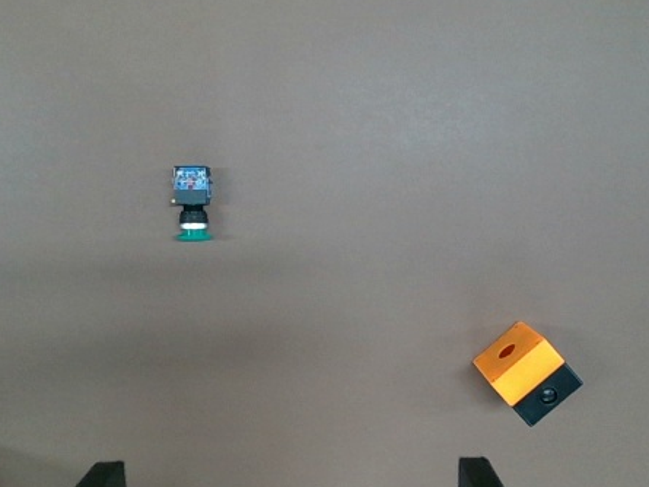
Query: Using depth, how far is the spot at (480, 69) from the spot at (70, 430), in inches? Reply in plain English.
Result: I'd say 24.1 in.
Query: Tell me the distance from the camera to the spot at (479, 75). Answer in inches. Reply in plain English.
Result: The camera is 23.6 in from the spot at (479, 75).
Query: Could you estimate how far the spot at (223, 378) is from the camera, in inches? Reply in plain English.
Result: Close to 25.2 in.
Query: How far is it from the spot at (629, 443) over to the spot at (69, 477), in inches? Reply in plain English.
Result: It comes to 26.1 in.
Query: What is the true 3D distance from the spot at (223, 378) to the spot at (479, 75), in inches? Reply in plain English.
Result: Close to 17.1 in.
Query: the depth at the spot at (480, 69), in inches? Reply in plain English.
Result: The spot at (480, 69) sits about 23.6 in away.
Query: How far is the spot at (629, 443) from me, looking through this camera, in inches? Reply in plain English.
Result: 25.7 in from the camera.
